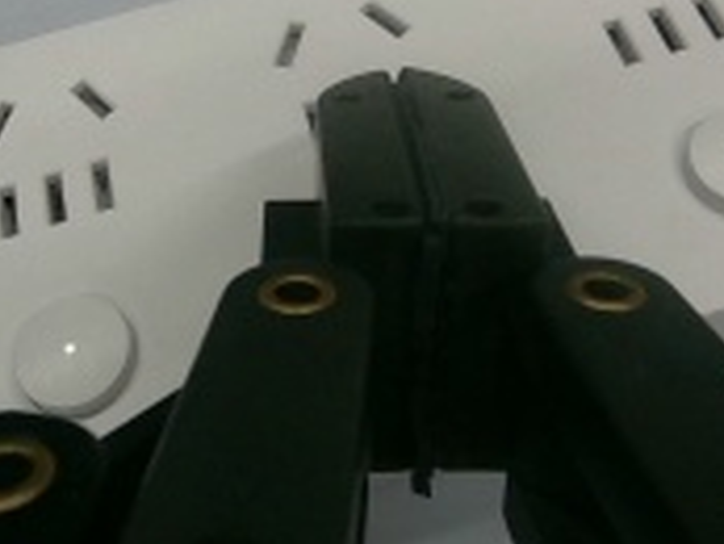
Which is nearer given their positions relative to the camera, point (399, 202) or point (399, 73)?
point (399, 202)

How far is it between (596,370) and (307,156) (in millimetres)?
56

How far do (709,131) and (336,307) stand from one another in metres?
0.061

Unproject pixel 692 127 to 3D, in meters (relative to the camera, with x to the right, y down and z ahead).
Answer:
(0.042, -0.018, 0.115)

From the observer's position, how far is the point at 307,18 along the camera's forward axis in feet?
0.415

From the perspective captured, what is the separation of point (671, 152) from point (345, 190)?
0.158 feet

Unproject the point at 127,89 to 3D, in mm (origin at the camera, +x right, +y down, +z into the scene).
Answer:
(-32, -25, 123)

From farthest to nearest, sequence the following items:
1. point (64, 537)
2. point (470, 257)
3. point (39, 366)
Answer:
point (39, 366) > point (470, 257) > point (64, 537)

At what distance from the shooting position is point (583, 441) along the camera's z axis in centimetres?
7.0

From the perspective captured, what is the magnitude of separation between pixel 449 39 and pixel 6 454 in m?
0.082

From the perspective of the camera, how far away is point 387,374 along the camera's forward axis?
0.089 metres

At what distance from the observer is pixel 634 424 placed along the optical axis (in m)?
0.064

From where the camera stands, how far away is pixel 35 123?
12.2 cm

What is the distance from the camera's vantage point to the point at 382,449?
0.092 metres

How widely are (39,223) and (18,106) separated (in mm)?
20

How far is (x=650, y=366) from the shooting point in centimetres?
7.0

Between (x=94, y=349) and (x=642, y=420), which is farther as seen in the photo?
(x=94, y=349)

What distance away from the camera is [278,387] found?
0.067 m

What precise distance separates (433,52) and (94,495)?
0.080 metres

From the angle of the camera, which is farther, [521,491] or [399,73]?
[399,73]

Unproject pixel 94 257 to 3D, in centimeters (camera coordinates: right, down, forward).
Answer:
(-3.4, -0.2, 11.3)

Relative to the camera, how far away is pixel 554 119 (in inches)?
4.58

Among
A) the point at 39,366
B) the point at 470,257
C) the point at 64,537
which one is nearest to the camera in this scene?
the point at 64,537
